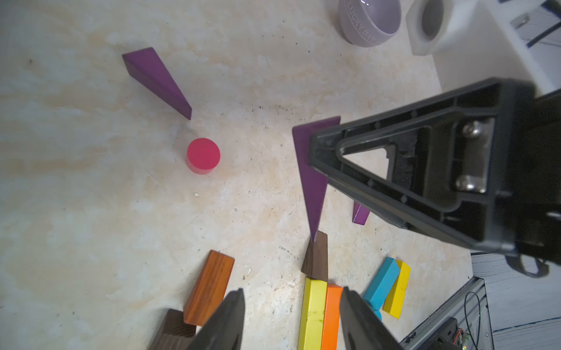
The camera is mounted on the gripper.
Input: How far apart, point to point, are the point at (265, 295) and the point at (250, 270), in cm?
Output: It's about 3.5 cm.
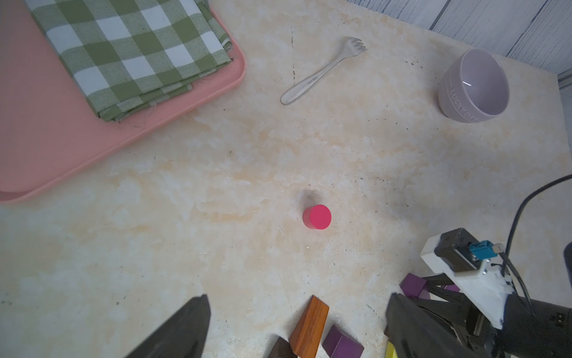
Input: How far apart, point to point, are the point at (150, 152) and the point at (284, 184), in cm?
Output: It's about 16.7 cm.
